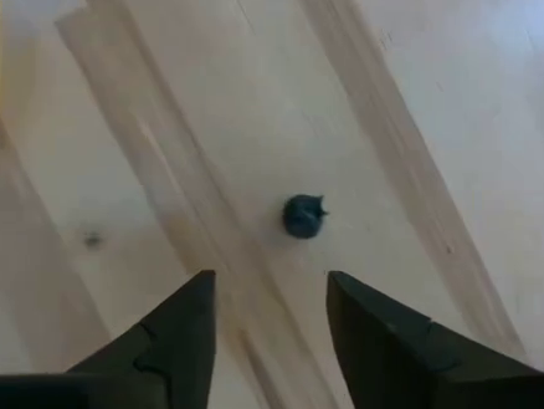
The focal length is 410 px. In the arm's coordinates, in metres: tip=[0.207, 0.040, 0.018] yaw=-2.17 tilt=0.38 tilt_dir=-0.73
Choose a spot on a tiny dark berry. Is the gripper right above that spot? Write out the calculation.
Tiny dark berry: pixel (304, 214)
Going straight down, the gripper lands at: (268, 273)
Offset right in the image: about 0.013 m
Offset up in the image: about 0.021 m
Image right, in the arm's axes = (cos(yaw), sin(yaw)) = (cos(-2.17), sin(-2.17)) = (-0.564, -0.826)
Image up, in the arm's axes = (-sin(yaw), cos(yaw)) = (0.826, -0.564)
Move = offset right * image right + offset up * image up = 0.013 * (-0.564, -0.826) + 0.021 * (0.826, -0.564) = (0.010, -0.023) m
Goal = tip + move = (0.207, 0.040) + (0.010, -0.023) = (0.217, 0.017) m
Length of the move = sqrt(0.010^2 + (-0.023)^2) = 0.025 m
Lined up (within 0.02 m)? 0.025 >= 0.02, so no
